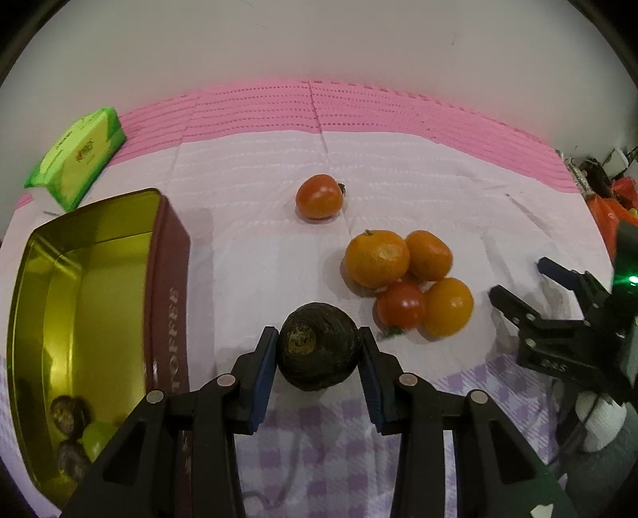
(1) What is the depth value of the point at (x=246, y=138)? Reply in plain English.
Solution: The point at (x=246, y=138) lies at roughly 217 mm from the camera.
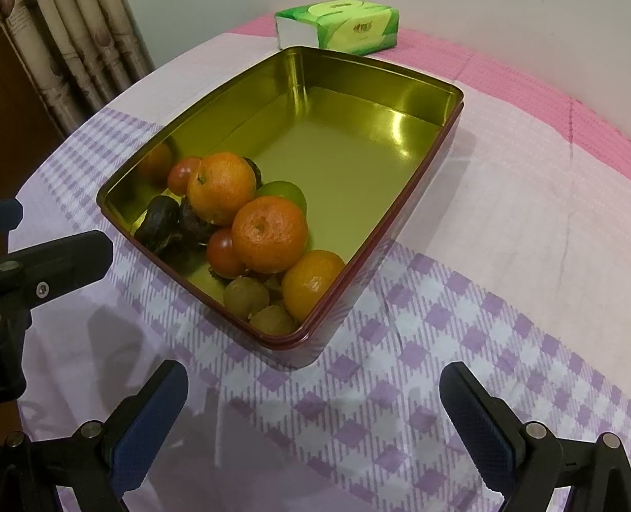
(2) What is the depth value of the point at (x=287, y=351)? Reply in plain English.
Solution: The point at (x=287, y=351) lies at roughly 126 mm from the camera.
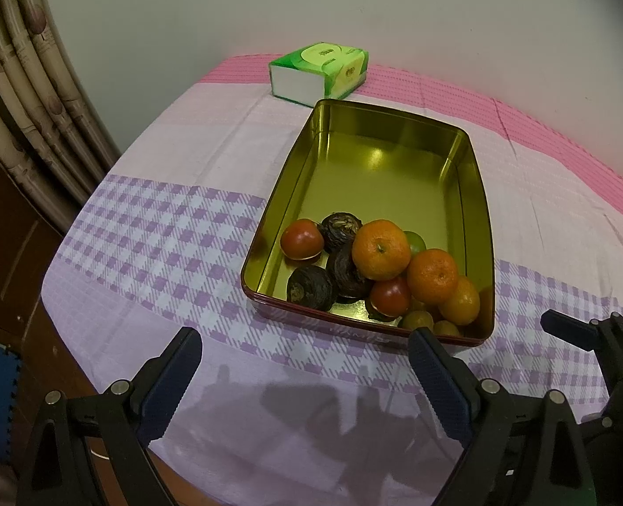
(3) What is the depth value of the point at (x=185, y=82)? Reply in plain English.
Solution: The point at (x=185, y=82) lies at roughly 566 mm from the camera.
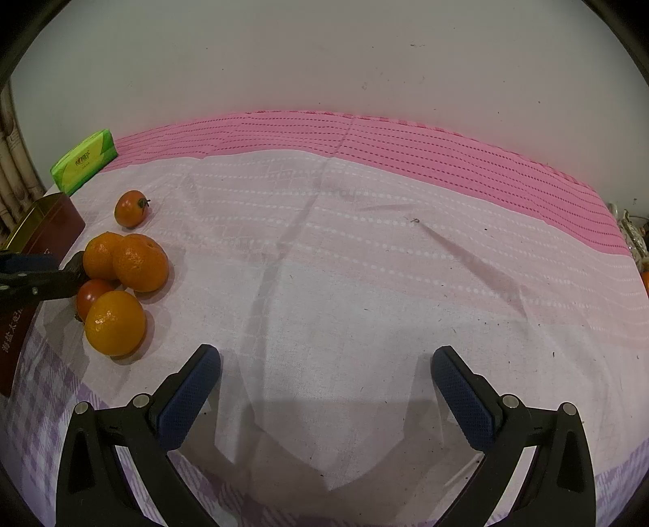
(4) What is the depth value of the point at (x=118, y=328)? Reply in plain English.
Solution: The point at (x=118, y=328) lies at roughly 92 mm from the camera.
